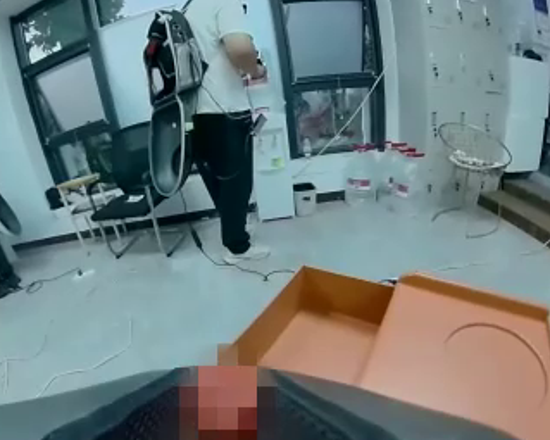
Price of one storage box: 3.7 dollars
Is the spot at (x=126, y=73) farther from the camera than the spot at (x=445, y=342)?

yep

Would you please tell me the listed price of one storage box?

One storage box is listed at 3.7 dollars.

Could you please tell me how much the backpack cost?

Can't tell from the photo.

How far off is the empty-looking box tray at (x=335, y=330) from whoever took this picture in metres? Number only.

0.28

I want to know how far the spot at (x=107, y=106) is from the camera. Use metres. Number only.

2.18

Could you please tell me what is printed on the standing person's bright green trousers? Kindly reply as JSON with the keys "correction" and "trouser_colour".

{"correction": "The trousers are not bright green, and no print can be made out on them.", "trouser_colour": "black"}

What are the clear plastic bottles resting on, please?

On the floor.

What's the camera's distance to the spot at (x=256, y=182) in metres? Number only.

2.10

